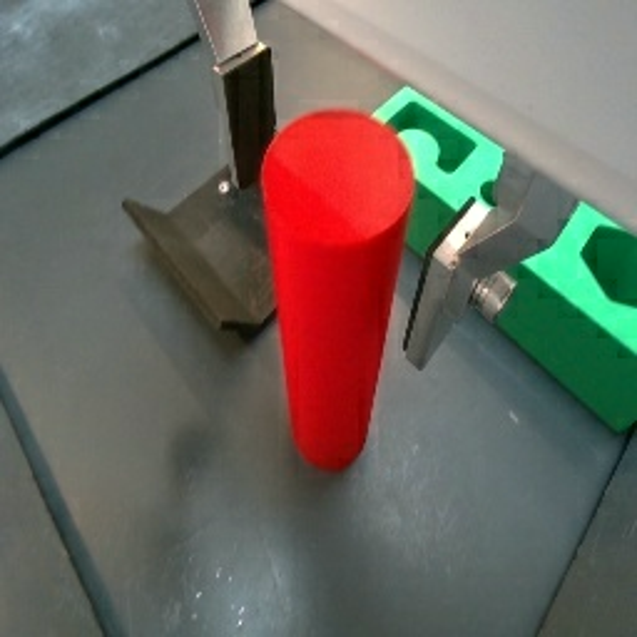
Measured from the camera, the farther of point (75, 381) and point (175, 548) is point (75, 381).
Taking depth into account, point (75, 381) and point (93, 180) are 15.9 cm apart.
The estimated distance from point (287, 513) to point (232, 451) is 4.5 cm.
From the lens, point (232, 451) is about 24.0 cm away.
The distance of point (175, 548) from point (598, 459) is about 25.3 cm.
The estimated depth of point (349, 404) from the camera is 17.9 cm.
